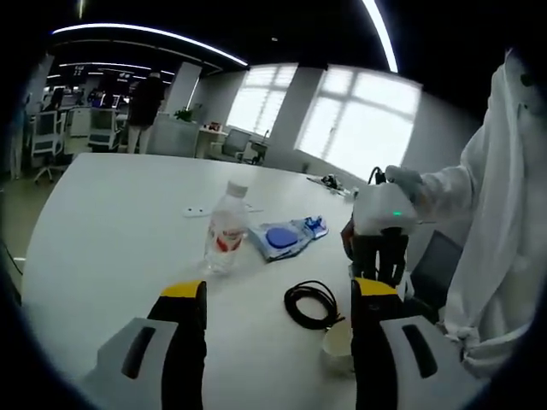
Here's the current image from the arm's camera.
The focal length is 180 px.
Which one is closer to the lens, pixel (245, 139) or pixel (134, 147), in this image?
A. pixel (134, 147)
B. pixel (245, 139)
A. pixel (134, 147)
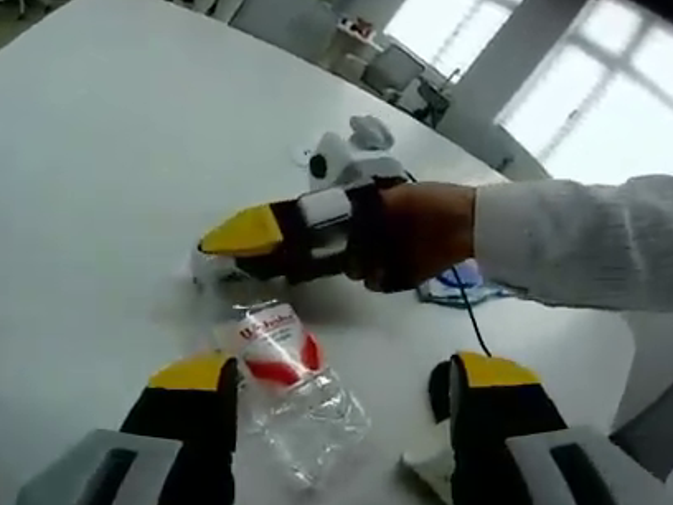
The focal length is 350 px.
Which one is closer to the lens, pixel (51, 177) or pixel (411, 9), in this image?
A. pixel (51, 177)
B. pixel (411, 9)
A. pixel (51, 177)
